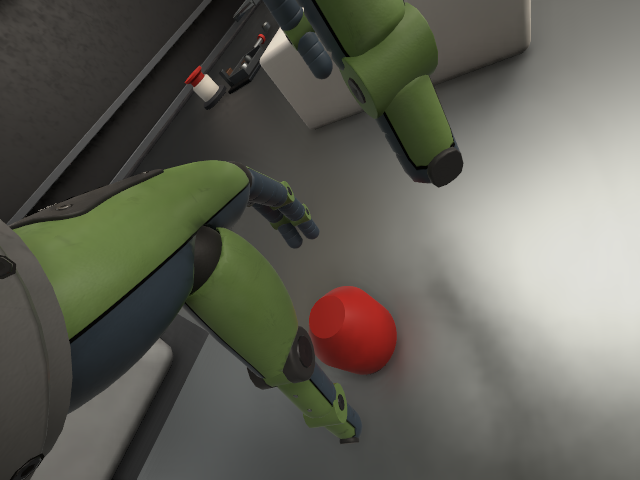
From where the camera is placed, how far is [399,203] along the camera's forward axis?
0.27 metres

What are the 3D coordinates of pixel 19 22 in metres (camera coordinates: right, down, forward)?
(-1.371, -0.992, 1.192)

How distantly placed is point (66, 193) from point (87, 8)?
0.97 metres

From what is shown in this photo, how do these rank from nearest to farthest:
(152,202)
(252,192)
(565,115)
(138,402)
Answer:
(152,202)
(252,192)
(565,115)
(138,402)

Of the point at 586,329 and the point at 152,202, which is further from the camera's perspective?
the point at 586,329

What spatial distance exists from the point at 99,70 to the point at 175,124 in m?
0.52

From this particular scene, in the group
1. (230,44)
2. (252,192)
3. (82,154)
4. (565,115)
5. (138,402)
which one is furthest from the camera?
(230,44)

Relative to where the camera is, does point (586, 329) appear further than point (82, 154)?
No

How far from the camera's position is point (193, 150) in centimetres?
87.4

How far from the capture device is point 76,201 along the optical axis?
6.2 centimetres

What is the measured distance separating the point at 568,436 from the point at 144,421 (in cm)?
41.5

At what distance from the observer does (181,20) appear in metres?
1.70

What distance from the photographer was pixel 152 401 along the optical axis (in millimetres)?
337

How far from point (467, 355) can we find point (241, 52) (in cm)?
160.1

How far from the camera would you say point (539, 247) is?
17.8 cm

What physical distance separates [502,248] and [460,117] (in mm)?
161

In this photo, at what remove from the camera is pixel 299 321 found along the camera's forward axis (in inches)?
10.41

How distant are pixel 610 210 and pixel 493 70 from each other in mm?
201

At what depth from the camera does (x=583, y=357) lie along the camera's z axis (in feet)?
0.47

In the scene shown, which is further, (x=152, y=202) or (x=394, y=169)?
(x=394, y=169)

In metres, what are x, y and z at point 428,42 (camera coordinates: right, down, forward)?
(0.023, -0.042, 0.055)

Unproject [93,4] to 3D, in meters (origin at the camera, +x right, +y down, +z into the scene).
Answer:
(-1.193, -1.241, 1.376)

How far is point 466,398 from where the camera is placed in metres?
0.16
